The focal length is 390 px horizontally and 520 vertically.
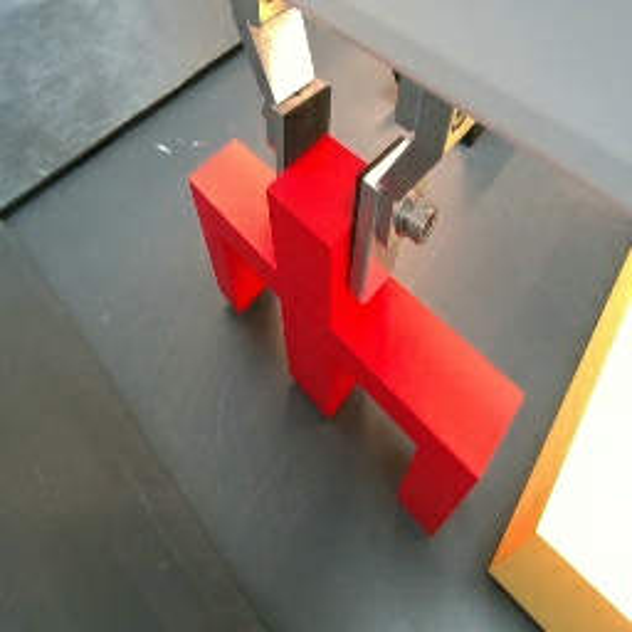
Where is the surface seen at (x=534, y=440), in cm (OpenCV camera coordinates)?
(11.3, 4.6, 19.1)

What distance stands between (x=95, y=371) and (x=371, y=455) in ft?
0.50

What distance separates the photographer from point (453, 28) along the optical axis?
0.199 ft

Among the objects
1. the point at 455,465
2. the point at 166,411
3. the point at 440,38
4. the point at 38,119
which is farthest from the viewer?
the point at 38,119

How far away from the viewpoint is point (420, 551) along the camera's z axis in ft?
0.56

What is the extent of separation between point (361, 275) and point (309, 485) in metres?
0.09

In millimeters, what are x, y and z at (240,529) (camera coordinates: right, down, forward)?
(-32, 74, 181)

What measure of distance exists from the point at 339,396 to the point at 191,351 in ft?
0.30

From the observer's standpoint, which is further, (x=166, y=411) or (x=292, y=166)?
(x=166, y=411)

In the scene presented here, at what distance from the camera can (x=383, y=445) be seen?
19.5 centimetres

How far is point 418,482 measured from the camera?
0.563ft

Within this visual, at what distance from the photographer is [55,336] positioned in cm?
21.5

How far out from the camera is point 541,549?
125 millimetres

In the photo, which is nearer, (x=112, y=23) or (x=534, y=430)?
(x=534, y=430)

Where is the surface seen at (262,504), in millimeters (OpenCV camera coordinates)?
(-22, 67, 185)

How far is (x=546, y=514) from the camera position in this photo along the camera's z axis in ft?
0.41

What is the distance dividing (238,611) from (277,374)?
3.62 inches

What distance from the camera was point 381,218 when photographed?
0.405 ft

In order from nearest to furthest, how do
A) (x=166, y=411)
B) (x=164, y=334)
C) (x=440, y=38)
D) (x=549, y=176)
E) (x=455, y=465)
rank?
(x=440, y=38)
(x=455, y=465)
(x=166, y=411)
(x=164, y=334)
(x=549, y=176)

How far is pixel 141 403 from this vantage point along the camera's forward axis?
21.4 cm

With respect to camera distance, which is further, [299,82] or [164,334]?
[164,334]

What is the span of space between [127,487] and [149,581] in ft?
0.12

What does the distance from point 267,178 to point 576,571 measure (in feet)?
0.57
